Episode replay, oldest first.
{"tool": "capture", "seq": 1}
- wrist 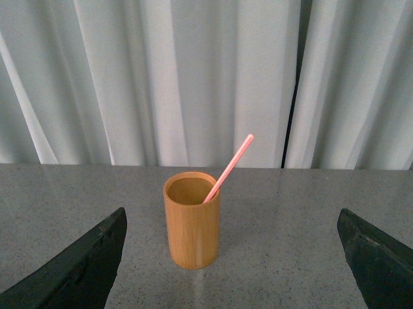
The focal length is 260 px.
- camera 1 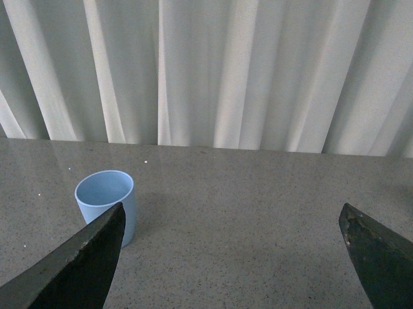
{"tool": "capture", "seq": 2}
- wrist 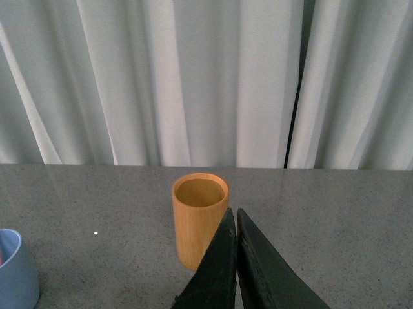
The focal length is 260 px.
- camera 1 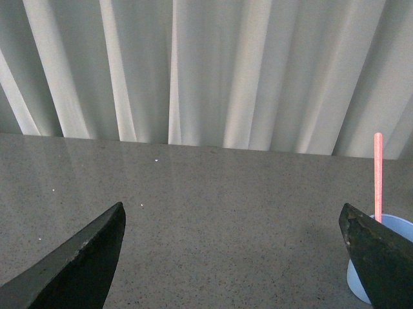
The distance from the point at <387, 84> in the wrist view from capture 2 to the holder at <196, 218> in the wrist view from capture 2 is 19.8 inches.
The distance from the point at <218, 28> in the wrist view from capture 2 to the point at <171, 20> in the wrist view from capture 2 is 3.9 inches.
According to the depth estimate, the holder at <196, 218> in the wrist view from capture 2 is 13.0 inches from the camera.
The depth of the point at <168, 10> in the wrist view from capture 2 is 18.1 inches.
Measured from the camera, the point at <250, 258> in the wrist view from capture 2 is 2.9 inches away.
